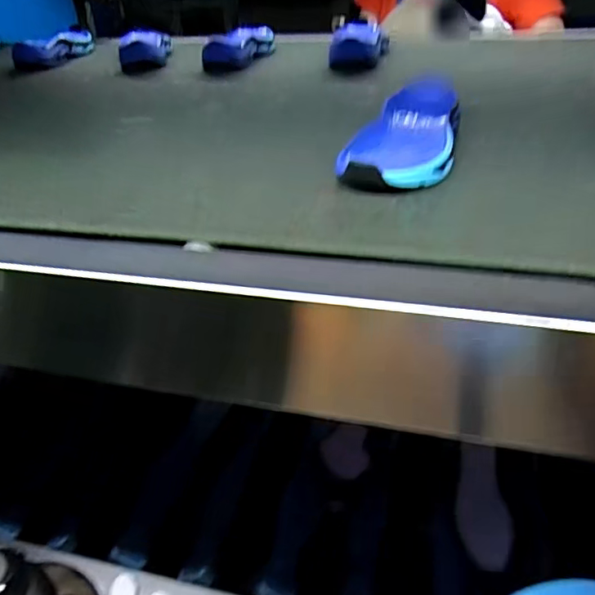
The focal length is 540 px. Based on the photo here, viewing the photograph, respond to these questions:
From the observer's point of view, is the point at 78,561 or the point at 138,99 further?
the point at 138,99

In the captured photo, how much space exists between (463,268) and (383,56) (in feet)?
1.811

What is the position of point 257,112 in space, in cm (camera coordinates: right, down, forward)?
(-4.5, -21.0, 60.7)

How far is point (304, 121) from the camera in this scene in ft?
1.881

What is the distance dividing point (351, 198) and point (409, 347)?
330 mm

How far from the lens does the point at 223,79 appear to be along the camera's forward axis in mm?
745

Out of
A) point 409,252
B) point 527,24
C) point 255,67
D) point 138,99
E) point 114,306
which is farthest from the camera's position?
point 527,24

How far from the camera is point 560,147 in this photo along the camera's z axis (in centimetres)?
47.7

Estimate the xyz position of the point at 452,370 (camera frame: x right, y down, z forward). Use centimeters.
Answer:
(19.7, 9.3, 68.1)

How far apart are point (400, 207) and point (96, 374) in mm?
351

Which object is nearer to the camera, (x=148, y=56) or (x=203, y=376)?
(x=203, y=376)

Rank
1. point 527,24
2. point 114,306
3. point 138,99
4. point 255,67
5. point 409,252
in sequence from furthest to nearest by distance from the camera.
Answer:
point 527,24 > point 255,67 > point 138,99 > point 114,306 > point 409,252

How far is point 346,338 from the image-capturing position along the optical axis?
706mm

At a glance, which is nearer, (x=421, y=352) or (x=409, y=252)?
(x=409, y=252)

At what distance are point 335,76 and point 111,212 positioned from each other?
42.1 cm

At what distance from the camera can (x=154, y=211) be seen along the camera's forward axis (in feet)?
1.390

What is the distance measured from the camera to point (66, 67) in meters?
0.889

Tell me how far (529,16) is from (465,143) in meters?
0.826

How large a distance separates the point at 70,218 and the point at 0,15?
94.7 cm

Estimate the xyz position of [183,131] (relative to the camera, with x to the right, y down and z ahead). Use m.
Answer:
(-0.123, -0.179, 0.576)

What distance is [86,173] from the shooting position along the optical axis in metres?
0.503

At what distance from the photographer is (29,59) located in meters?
0.862

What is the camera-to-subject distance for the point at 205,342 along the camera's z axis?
57.8 centimetres
